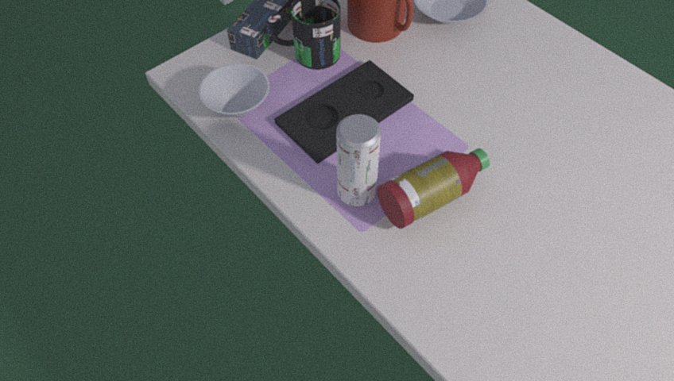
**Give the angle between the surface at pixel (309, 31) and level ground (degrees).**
90 degrees

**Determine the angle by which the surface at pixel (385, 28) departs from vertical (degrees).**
1 degree

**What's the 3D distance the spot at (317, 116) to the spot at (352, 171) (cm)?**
18.8 cm

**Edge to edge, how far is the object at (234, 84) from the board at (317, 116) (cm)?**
2.9 cm

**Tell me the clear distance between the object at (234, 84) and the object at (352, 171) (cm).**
15.8 cm

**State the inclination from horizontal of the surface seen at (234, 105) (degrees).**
0 degrees

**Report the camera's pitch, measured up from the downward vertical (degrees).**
35 degrees

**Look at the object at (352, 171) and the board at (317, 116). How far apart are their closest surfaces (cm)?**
4.6 cm

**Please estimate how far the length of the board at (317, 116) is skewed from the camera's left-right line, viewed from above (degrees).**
40 degrees

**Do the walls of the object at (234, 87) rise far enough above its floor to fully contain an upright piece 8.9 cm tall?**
no

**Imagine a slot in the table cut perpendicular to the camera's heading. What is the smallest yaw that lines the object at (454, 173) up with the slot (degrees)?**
32 degrees

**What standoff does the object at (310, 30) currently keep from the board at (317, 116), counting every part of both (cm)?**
3.7 cm

